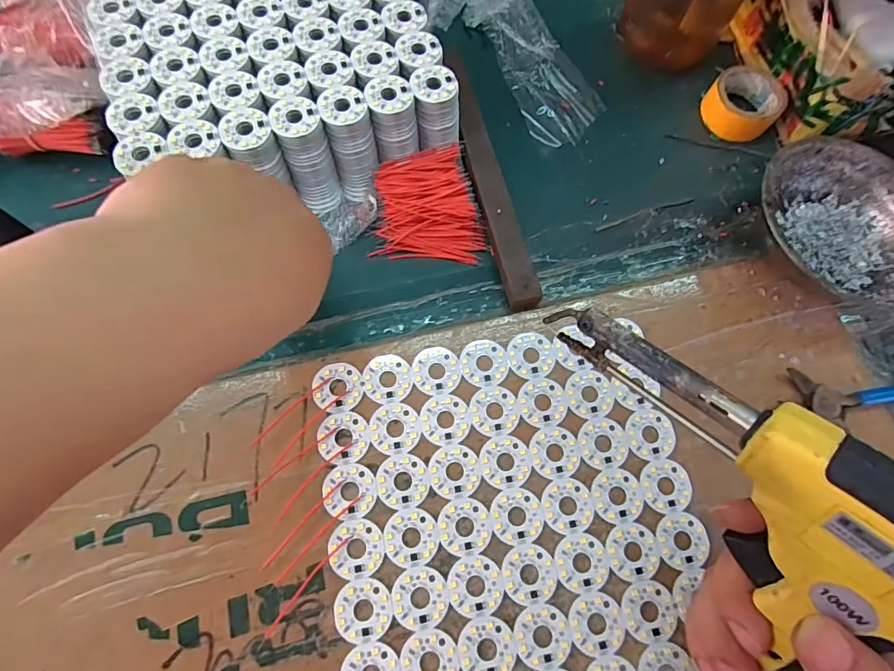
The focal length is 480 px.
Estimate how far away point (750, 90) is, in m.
0.359
